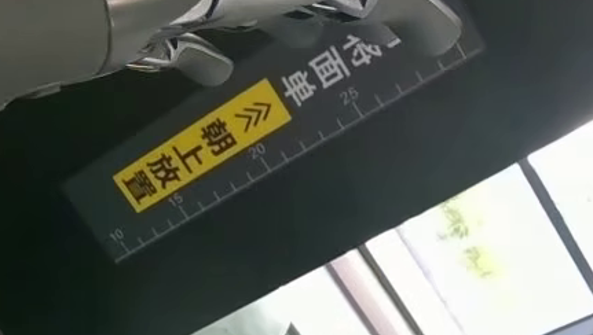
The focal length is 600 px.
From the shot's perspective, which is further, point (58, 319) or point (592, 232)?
point (592, 232)

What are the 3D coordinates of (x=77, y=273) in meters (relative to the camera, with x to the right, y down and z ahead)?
(-0.112, 0.055, 0.304)

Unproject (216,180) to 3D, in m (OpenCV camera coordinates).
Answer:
(-0.036, 0.006, 0.273)

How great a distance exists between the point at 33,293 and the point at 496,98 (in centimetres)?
24.9

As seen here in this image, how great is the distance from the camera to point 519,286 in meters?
2.920

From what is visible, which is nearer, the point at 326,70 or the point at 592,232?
the point at 326,70

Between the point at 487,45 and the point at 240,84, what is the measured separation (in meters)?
0.103

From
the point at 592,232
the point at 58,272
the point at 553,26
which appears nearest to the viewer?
the point at 553,26

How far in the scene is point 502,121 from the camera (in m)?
0.241

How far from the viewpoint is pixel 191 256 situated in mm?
287

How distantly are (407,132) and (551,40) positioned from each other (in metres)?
0.065

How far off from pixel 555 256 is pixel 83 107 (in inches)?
113.77

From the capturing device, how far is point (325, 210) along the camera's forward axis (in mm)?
270

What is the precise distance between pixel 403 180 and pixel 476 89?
0.160 feet

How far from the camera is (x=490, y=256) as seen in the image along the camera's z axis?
2.932 m

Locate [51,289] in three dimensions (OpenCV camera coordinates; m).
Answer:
(-0.128, 0.064, 0.310)

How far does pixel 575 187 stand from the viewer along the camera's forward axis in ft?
8.600

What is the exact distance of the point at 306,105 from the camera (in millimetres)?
255

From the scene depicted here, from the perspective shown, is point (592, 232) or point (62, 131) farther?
point (592, 232)

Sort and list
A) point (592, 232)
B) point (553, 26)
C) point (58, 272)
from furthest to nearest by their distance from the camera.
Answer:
point (592, 232) → point (58, 272) → point (553, 26)

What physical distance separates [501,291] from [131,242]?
2.960 meters

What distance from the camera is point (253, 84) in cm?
25.7

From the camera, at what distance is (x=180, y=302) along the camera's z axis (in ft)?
0.972
